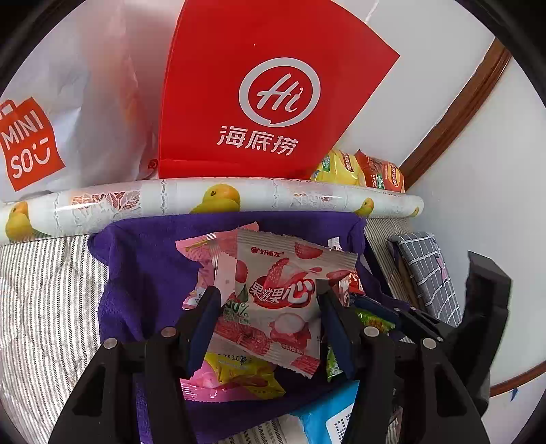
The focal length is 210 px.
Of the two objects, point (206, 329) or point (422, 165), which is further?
point (422, 165)

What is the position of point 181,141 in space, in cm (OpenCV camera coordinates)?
(-9.5, -10.3, 19.4)

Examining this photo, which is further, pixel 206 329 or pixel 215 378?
pixel 215 378

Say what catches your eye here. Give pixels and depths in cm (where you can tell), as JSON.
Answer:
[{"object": "white Miniso bag", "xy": [51, 120]}, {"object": "pink-and-white strawberry snack packet", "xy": [276, 301], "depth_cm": 10.6}, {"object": "purple cloth", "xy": [143, 266], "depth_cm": 17.9}, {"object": "blue box", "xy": [327, 413], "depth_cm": 12.5}]

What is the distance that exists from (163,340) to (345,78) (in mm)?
260

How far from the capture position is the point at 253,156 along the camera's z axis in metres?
0.244

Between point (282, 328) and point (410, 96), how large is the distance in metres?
0.555

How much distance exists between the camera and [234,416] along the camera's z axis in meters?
0.126

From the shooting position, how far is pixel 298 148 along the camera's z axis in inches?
9.72

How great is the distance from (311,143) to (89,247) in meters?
0.293

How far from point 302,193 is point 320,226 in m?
0.061

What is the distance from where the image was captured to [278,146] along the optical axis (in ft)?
0.778

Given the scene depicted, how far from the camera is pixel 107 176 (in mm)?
168

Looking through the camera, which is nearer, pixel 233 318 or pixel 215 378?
pixel 233 318

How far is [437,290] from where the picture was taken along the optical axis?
352mm

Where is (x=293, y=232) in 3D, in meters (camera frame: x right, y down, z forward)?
(0.032, -0.007, 0.272)

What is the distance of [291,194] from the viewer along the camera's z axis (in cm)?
24.7

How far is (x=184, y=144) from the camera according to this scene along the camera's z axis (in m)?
0.199
